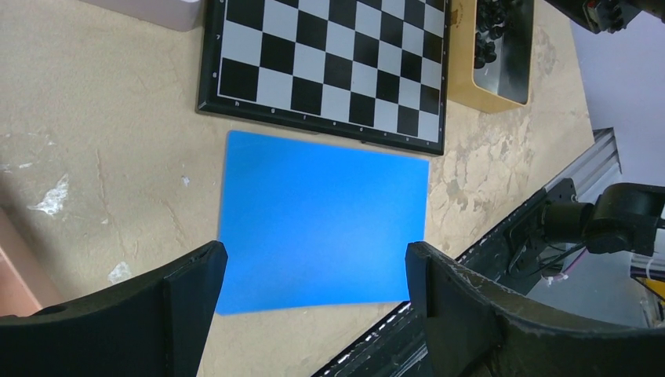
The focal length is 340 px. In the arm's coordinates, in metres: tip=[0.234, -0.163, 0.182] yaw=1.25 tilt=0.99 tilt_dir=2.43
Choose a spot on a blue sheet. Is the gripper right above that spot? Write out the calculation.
Blue sheet: at (321, 220)
Going straight down, the gripper lands at: (231, 228)
Gap right in the image ≈ 0.088 m
Gap up in the image ≈ 0.006 m
Image right, in the arm's axes = (cos(yaw), sin(yaw)) = (cos(1.25), sin(1.25)) = (0.315, 0.949)
Image up, in the arm's axes = (-sin(yaw), cos(yaw)) = (-0.949, 0.315)
Move = gap right × image right + gap up × image up = 0.088 × (0.315, 0.949) + 0.006 × (-0.949, 0.315) = (0.022, 0.085) m
Target = tip + move = (0.234, -0.163) + (0.022, 0.085) = (0.256, -0.078) m
Length of the move = √(0.022² + 0.085²) = 0.088 m
Lined up (within 0.02 m)? 0.088 ≥ 0.02, so no
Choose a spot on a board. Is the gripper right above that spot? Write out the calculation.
Board: at (319, 66)
Going straight down, the gripper lands at: (231, 228)
Gap right in the image ≈ 0.076 m
Gap up in the image ≈ 0.153 m
Image right, in the arm's axes = (cos(yaw), sin(yaw)) = (cos(1.25), sin(1.25)) = (0.315, 0.949)
Image up, in the arm's axes = (-sin(yaw), cos(yaw)) = (-0.949, 0.315)
Move = gap right × image right + gap up × image up = 0.076 × (0.315, 0.949) + 0.153 × (-0.949, 0.315) = (-0.121, 0.120) m
Target = tip + move = (0.234, -0.163) + (-0.121, 0.120) = (0.113, -0.043) m
Length of the move = √((-0.121)² + 0.120²) = 0.170 m
Lined up (within 0.02 m)? 0.170 ≥ 0.02, so no
